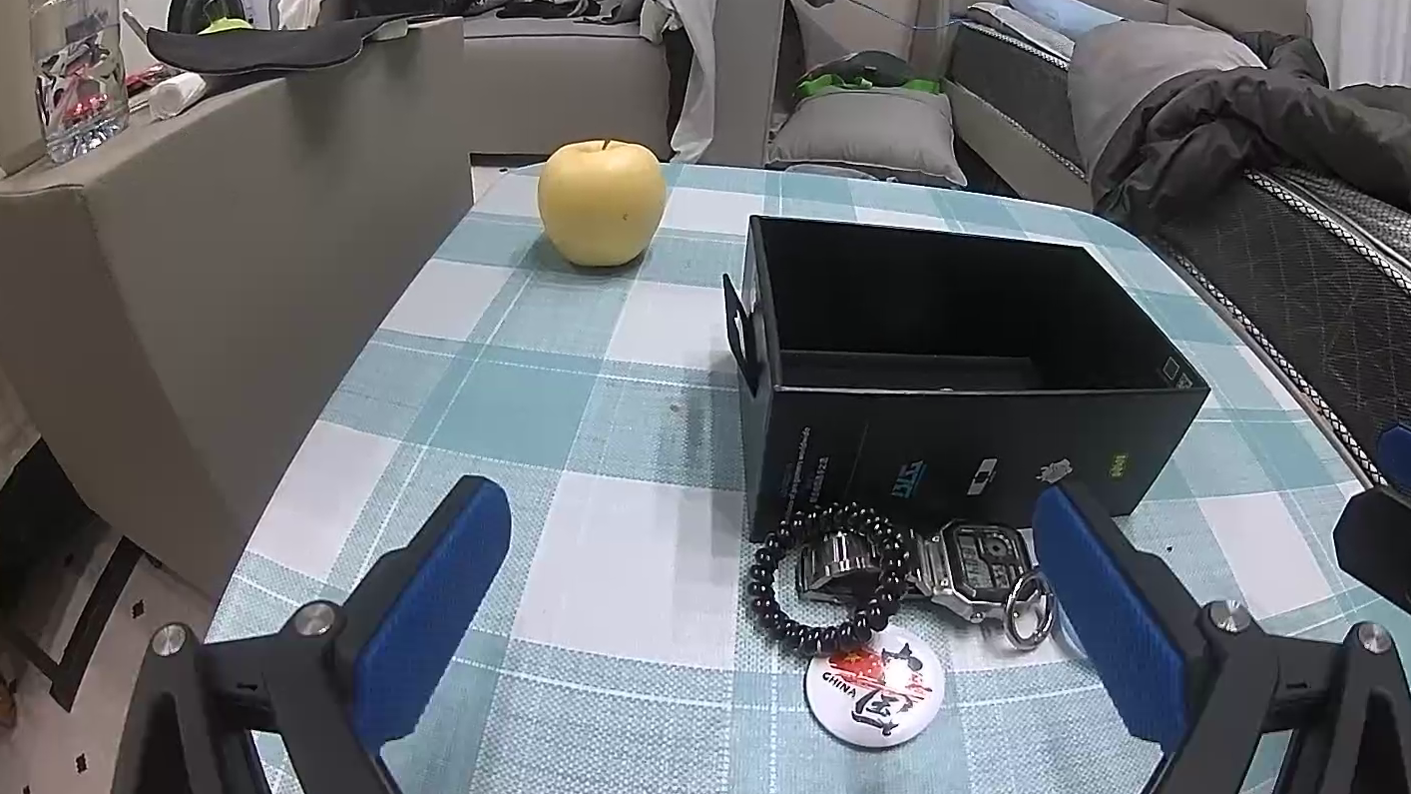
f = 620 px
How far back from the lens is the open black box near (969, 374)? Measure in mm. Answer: 306mm.
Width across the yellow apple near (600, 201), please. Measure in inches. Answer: 2.9in.
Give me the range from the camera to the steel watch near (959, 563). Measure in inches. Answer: 7.5in.
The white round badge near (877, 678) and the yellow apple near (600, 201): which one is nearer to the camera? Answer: The white round badge.
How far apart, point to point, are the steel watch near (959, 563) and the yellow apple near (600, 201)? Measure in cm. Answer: 24.8cm.
